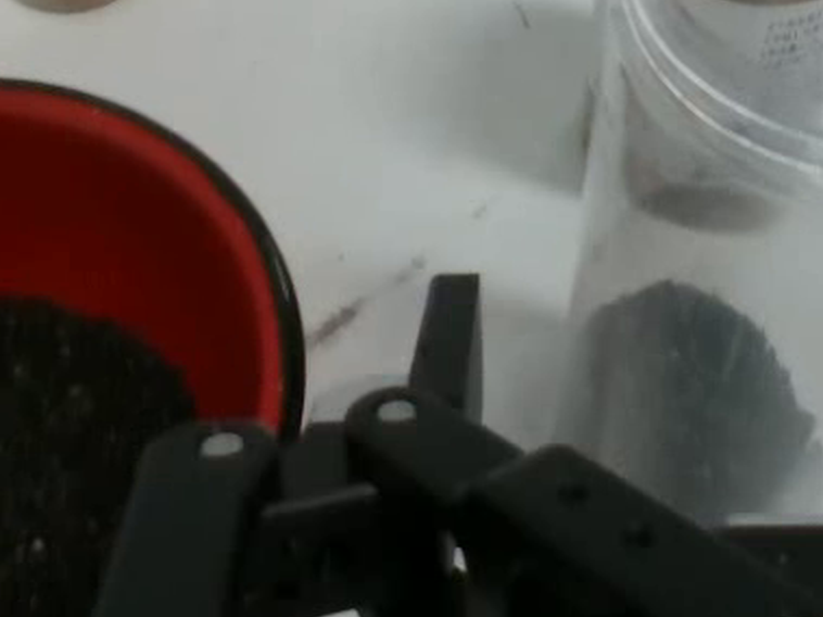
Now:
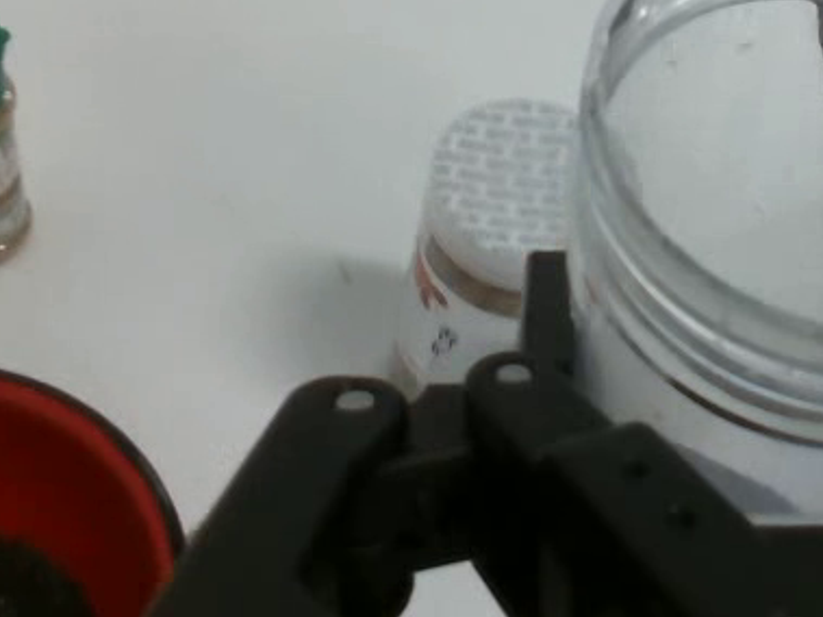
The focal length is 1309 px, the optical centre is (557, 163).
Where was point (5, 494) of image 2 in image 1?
[84, 257]
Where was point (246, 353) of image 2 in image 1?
[400, 111]
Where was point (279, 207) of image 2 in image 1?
out of view
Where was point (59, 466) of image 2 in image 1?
[142, 214]
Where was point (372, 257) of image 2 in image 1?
out of view
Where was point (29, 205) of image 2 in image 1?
out of view
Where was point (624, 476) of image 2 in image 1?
on the gripper
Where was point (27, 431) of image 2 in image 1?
[99, 168]
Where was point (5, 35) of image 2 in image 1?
out of view
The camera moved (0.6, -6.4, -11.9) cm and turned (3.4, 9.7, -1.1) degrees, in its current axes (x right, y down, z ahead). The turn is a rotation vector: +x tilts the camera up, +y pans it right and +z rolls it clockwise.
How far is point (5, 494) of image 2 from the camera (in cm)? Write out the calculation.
In image 1: (84, 257)
Lens distortion: small
With the camera's turn undone = (84, 257) rotated by (-3.4, -9.7, 1.1) degrees = (-192, 334)
Disparity in x = -192 - 5 = -197 px
Pixels from centre = -192 - 557 = -749 px
Depth = (focal length * move right - pixels from centre * move ahead) / disparity = (1309 * 0.6 - (-749) * (-11.9)) / (-197) = (785.4 - 8913.1) / (-197) = -8127.7 / (-197) = 41.3 cm
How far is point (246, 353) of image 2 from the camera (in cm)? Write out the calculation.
In image 1: (400, 111)
Lens distortion: small
With the camera's turn undone = (400, 111) rotated by (-3.4, -9.7, 1.1) degrees = (169, 183)
Disparity in y = 183 - 353 = -170 px
Pixels from centre = 183 - 163 = 20 px
Depth = (focal length * move down - pixels from centre * move ahead) / disparity = (1309 * (-6.4) - 20 * (-11.9)) / (-170) = (-8377.6 - (-238)) / (-170) = -8139.6 / (-170) = 47.9 cm
